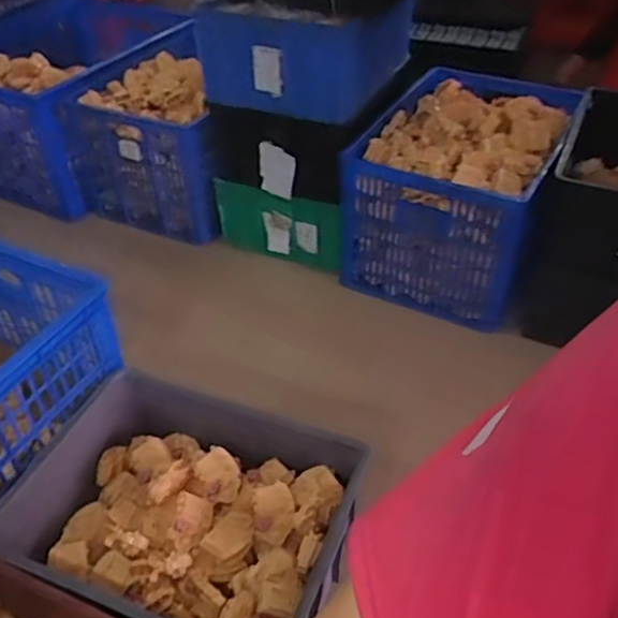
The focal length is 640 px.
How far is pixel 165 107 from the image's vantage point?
185.6 centimetres

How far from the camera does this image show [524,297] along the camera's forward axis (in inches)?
63.09

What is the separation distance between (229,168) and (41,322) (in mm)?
694

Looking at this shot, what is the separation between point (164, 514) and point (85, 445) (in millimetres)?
221

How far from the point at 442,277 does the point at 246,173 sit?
60.1cm

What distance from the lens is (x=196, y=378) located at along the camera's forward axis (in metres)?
1.60

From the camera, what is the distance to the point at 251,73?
1695 millimetres

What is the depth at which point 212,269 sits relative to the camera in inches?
75.29

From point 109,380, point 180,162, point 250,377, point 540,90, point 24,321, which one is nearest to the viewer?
point 109,380

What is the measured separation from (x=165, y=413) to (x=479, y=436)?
108.5 cm

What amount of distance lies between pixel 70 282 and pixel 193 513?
48.0cm

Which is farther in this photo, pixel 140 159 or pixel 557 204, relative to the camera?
pixel 140 159

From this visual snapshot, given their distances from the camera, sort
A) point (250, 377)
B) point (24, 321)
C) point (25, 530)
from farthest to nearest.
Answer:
point (250, 377) → point (24, 321) → point (25, 530)

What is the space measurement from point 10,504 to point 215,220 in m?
1.04

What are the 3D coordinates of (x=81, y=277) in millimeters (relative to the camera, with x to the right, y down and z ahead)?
(-417, -58, 1162)

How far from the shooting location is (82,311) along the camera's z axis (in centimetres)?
114.3

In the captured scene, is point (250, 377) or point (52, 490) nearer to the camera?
point (52, 490)

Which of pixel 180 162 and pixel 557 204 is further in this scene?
pixel 180 162

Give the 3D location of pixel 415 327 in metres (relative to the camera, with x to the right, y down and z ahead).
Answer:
(0.297, 0.052, 1.786)

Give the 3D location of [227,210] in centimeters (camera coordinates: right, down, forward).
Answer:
(-23.5, -28.4, 185.4)

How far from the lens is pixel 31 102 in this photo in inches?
72.50

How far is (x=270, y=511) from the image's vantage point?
1079mm

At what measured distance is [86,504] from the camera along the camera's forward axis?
3.914 ft
